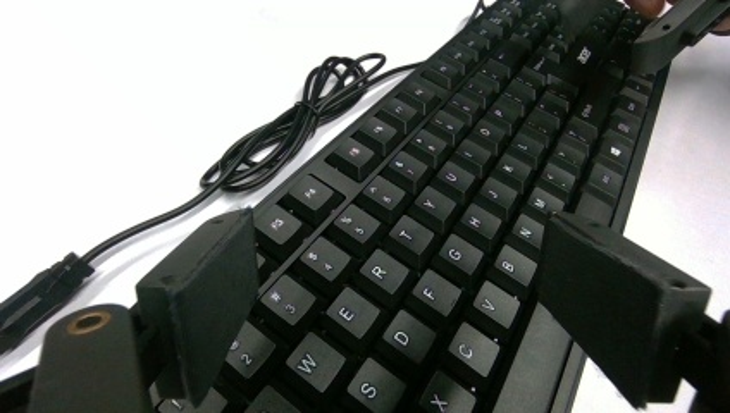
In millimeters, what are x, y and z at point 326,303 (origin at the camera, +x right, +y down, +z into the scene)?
(-13, 33, 126)

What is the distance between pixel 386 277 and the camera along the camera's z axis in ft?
0.428

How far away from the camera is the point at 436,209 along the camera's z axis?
0.151 metres

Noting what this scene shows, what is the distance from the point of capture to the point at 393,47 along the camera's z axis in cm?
25.6

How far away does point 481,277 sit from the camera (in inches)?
5.56

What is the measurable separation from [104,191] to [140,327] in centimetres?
12.8

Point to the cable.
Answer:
[293, 121]

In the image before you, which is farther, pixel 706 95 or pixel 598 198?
pixel 706 95

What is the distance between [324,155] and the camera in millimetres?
164

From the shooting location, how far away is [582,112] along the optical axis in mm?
206

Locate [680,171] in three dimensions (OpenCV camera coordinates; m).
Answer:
(0.184, -0.021, 0.215)

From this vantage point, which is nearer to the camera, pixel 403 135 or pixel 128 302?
pixel 128 302

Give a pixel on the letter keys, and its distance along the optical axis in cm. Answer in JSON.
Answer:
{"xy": [448, 172], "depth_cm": 16.3}

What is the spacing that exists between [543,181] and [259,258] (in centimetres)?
12.8

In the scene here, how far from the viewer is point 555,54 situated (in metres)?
0.239

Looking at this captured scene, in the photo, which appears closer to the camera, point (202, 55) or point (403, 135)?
point (403, 135)

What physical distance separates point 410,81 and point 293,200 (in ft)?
0.335

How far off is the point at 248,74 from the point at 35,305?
154 mm

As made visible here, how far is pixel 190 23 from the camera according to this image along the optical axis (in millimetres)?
248
